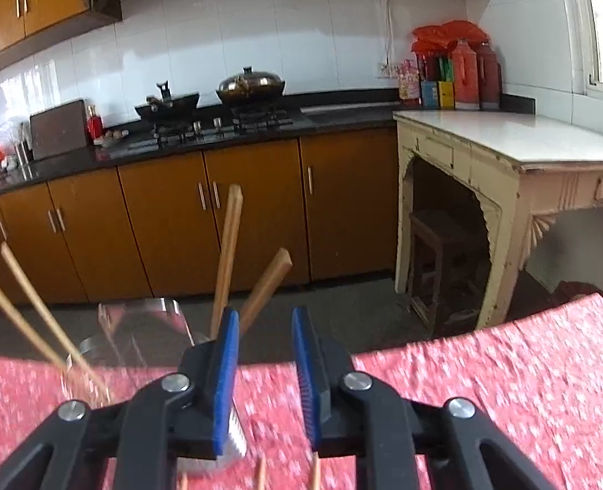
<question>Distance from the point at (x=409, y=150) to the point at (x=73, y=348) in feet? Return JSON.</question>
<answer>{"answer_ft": 4}</answer>
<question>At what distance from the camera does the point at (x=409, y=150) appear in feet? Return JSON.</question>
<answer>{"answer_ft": 4}</answer>
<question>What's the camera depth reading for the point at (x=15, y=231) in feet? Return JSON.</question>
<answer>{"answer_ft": 4}</answer>
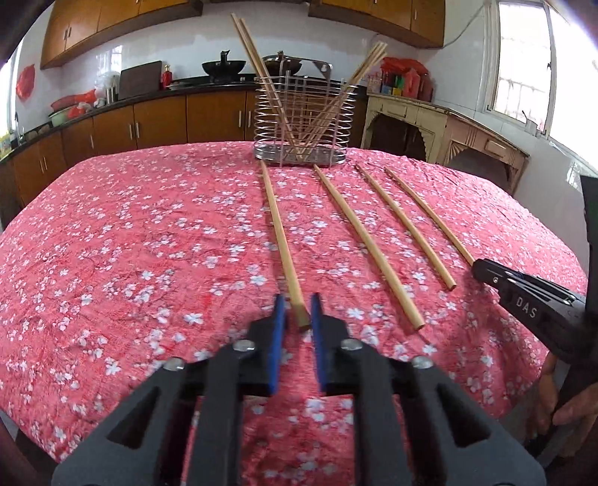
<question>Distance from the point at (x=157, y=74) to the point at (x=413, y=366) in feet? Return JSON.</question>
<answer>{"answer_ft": 7}</answer>
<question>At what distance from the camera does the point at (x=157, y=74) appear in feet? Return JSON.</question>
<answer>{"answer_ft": 4}</answer>
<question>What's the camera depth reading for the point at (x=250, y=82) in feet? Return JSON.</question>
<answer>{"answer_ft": 4}</answer>
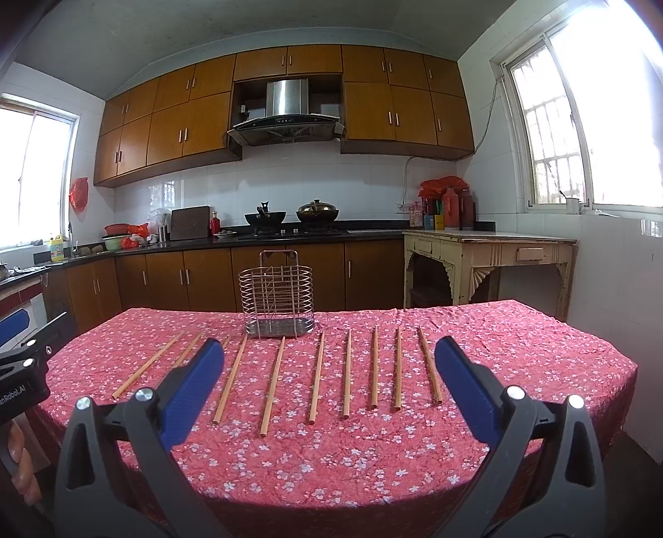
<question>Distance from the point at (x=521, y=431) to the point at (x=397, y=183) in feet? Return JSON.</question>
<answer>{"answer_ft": 7}</answer>
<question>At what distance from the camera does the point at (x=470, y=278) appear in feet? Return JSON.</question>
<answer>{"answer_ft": 3}</answer>
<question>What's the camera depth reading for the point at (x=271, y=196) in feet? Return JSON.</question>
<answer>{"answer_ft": 7}</answer>
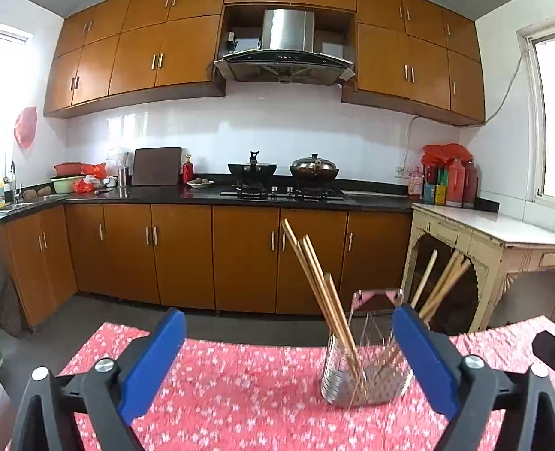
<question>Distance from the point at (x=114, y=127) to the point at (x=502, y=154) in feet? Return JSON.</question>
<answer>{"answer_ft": 10}</answer>
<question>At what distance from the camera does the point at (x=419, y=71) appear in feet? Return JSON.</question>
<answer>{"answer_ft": 5}</answer>
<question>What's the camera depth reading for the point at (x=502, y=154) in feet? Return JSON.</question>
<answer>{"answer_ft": 4}</answer>
